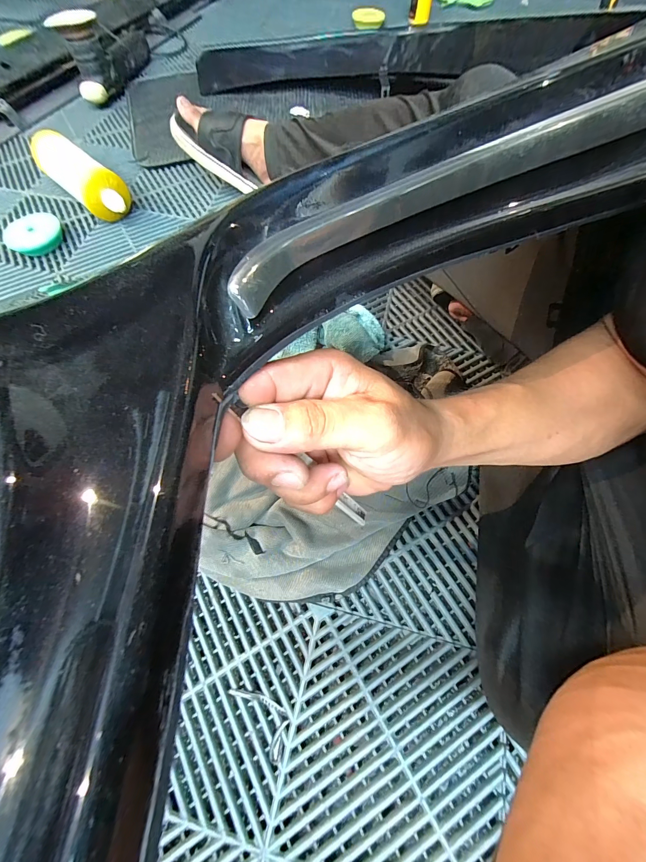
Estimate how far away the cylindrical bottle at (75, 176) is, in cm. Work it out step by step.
Opposite edges: (33, 134), (128, 213)
Real size ≈ 23.9 cm
Size in pixels = √((128 − 33)² + (213 − 134)²) = 124 px
Focal length ≈ 330 px
Depth = focal length × real size / size in pixels = 330 × 23.9 / 124 = 63.6 cm
